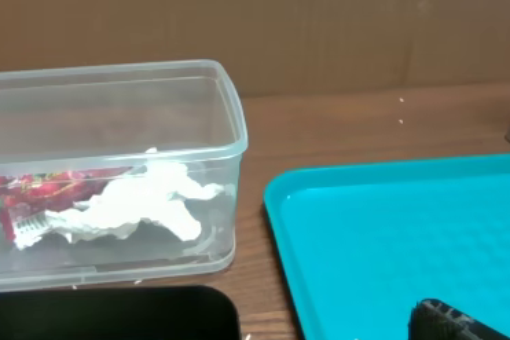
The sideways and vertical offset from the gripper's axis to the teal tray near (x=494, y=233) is 9 inches to the right and 6 inches down.
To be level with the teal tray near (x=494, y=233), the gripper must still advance 9 inches.
